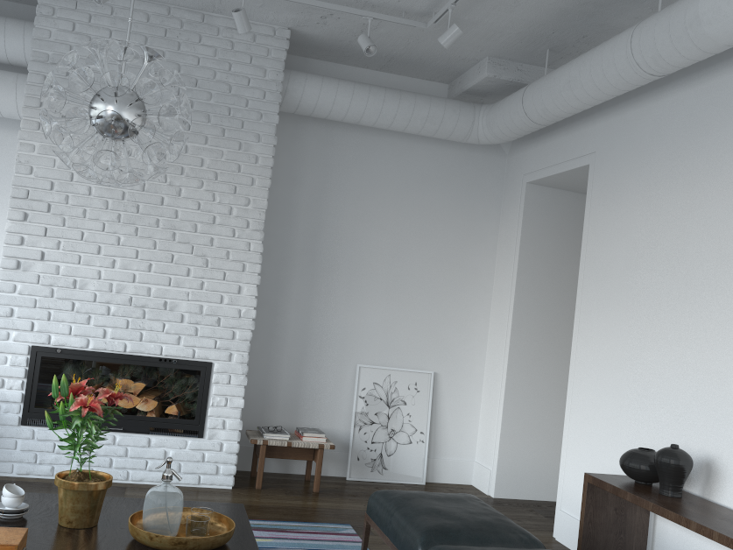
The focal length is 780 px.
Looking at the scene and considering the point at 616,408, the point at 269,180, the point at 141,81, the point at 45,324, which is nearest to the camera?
the point at 141,81

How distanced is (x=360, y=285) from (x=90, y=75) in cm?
366

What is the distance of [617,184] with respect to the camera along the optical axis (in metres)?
4.79

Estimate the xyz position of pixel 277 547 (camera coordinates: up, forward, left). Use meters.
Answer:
(-1.45, 4.13, 0.47)

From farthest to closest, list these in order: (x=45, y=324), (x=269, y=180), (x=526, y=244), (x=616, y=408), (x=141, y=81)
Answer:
(x=526, y=244), (x=269, y=180), (x=45, y=324), (x=616, y=408), (x=141, y=81)

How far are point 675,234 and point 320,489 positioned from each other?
301cm

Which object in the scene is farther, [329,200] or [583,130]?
[329,200]

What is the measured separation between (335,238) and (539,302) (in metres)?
1.67

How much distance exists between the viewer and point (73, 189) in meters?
5.06

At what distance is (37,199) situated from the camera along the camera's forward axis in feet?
16.4

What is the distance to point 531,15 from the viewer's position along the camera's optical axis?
15.6 feet

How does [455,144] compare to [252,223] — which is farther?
[455,144]

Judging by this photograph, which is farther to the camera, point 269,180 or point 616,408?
point 269,180

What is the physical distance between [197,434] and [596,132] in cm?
333

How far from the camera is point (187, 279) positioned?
5.23m

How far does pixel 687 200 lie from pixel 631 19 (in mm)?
1265

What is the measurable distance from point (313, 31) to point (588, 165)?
211cm

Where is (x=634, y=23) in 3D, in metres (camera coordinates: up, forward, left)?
(1.53, 4.71, -1.62)

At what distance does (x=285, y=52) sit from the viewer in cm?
542

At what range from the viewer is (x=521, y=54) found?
17.9 feet

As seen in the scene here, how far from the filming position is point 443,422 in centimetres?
630

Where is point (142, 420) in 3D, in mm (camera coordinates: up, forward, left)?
(-968, 5156, 1489)

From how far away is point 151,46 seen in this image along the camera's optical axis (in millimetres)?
5208
